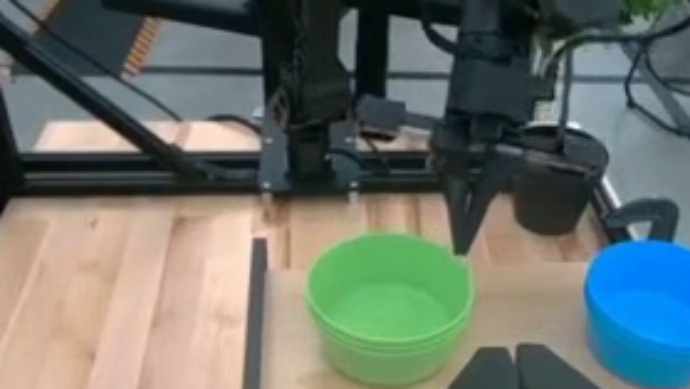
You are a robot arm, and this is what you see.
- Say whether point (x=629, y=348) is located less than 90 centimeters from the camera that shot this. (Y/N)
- Y.
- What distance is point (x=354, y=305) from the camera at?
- About 61.2 centimeters.
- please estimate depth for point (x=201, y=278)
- About 88.3 centimeters.
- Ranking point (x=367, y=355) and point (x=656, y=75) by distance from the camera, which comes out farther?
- Point (x=656, y=75).
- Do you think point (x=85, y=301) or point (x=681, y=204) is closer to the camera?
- Point (x=85, y=301).
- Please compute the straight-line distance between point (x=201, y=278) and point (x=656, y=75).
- About 239.9 centimeters.
